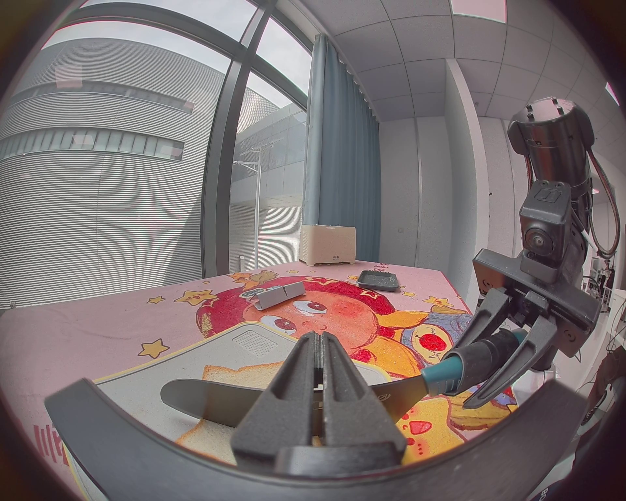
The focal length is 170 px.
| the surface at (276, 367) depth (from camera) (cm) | 13.3 |
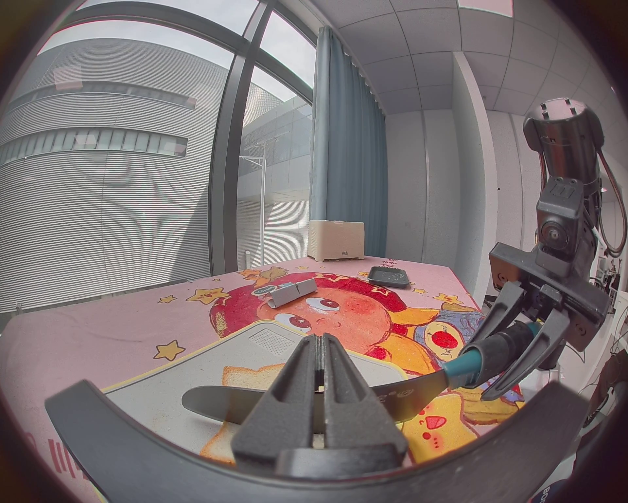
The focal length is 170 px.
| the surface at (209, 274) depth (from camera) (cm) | 79.3 |
